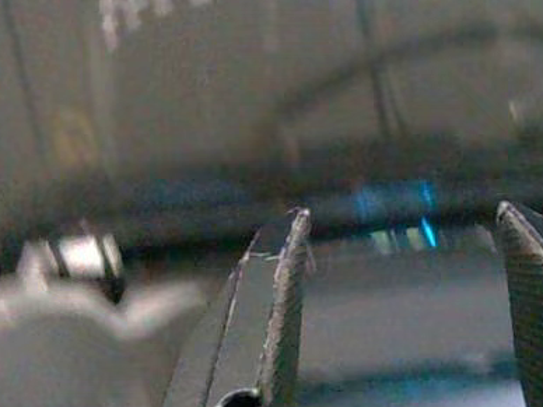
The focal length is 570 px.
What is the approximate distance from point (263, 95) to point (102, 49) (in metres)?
0.069

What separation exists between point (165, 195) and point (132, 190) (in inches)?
0.60

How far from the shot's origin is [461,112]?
0.253 meters

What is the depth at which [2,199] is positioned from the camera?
10.56 inches

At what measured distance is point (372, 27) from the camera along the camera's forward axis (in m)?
0.234

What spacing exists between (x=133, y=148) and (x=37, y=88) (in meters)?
0.046

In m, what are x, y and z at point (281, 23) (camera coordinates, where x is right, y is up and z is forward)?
(0.004, 0.076, 0.235)

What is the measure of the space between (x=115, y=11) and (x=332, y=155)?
112 mm

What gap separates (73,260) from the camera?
0.883ft

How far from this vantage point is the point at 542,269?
8.2 cm

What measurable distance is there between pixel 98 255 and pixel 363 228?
0.120 meters

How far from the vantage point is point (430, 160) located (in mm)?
265

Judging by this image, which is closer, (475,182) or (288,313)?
(288,313)

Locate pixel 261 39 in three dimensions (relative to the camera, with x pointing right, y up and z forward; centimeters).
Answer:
(-0.4, 6.9, 23.9)

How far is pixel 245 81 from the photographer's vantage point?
249mm

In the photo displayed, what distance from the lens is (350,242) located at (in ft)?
0.864

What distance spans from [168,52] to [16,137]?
3.01 inches

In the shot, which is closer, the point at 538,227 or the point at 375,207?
the point at 538,227

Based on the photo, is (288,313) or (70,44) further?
(70,44)

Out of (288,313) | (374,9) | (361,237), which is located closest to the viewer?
(288,313)

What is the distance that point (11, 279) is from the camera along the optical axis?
0.874ft

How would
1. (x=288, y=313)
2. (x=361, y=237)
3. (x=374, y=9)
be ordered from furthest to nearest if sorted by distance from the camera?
(x=361, y=237)
(x=374, y=9)
(x=288, y=313)

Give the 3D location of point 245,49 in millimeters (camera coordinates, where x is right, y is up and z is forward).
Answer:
(-11, 66, 241)
